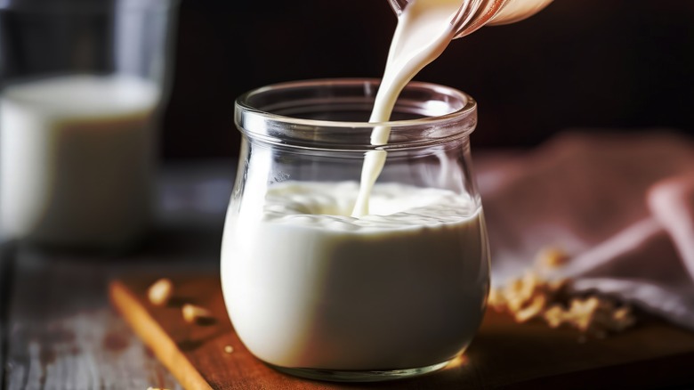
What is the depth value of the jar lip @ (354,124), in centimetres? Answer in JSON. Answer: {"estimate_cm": 41.6}
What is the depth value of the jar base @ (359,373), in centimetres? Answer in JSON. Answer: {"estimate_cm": 43.3}
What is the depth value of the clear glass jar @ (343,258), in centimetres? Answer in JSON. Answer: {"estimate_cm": 41.8}
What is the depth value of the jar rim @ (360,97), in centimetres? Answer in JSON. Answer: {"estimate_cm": 47.5}
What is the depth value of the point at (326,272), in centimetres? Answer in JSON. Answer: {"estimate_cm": 42.0}
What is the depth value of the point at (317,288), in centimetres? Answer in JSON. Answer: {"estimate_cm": 42.2}
